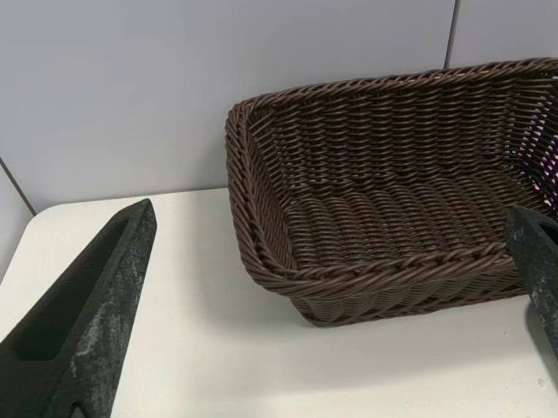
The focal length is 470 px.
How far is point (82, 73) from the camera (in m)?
0.37
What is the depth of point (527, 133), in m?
0.42
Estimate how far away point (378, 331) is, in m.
0.34
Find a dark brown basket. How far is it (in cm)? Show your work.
Location: (384, 164)
Edges: (458, 68), (492, 299)
Apparent span = √((492 − 458)² + (299 − 68)²) = 233 px
True span ≈ 19.0 cm
Distance = focal length × true span ÷ apparent span = 470 × 19.0 ÷ 233 = 38.3 cm
